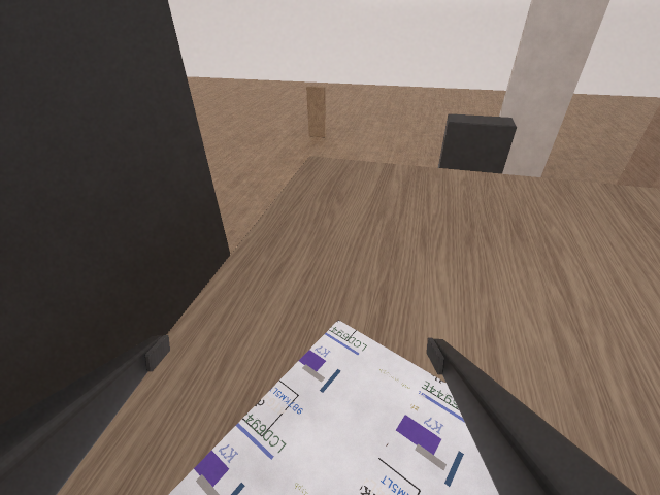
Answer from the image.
<question>Are the camera and point (150,122) separated by more than 28 cm?
A. Yes B. No</question>
<answer>A</answer>
<question>Point (393,407) is how far from point (470,229)?
A. 33.4 cm B. 55.3 cm</question>
<answer>A</answer>
<question>depth check: point (470,229) beyond point (393,407)?
A. Yes B. No</question>
<answer>A</answer>
<question>Along the viewing direction, how far away is point (298,327)?
A. 407.0 cm B. 39.2 cm C. 186.6 cm D. 85.5 cm</question>
<answer>B</answer>
